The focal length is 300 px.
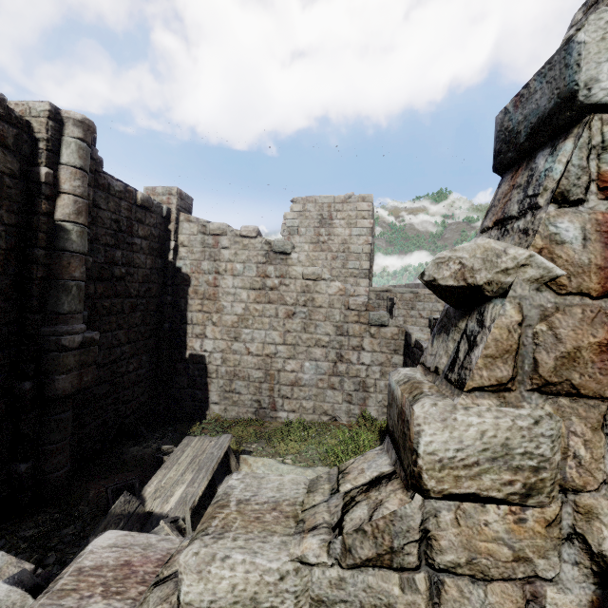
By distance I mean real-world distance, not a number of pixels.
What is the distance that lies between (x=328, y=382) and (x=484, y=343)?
9.58 m

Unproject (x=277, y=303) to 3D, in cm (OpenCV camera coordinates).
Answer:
(-94, -2, 1093)

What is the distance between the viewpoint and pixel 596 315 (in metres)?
1.49

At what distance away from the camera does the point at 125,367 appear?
9.37 metres

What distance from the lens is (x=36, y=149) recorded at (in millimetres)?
6172

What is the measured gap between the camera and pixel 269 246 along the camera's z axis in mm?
11000

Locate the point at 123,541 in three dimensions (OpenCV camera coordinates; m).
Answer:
(-1.39, 1.82, 2.33)

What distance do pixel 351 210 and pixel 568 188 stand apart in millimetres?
14477

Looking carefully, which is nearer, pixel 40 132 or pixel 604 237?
pixel 604 237

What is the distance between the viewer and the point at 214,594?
1.57 m

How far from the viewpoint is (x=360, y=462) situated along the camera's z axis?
7.17 ft

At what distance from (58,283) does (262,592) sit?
7.21 meters

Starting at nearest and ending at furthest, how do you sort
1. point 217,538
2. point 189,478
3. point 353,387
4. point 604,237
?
point 604,237 → point 217,538 → point 189,478 → point 353,387

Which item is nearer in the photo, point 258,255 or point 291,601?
point 291,601

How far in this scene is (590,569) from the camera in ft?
4.88

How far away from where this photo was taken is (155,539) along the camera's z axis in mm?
2357

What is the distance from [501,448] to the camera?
1479mm

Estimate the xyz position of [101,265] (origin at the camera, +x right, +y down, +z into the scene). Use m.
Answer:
(-5.45, -1.03, 8.16)

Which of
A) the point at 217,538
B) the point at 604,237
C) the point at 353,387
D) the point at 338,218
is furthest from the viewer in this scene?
the point at 338,218

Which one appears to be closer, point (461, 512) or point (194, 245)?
point (461, 512)

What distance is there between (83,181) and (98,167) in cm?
132

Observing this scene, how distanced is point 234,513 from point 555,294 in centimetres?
220

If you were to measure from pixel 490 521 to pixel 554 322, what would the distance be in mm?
1039
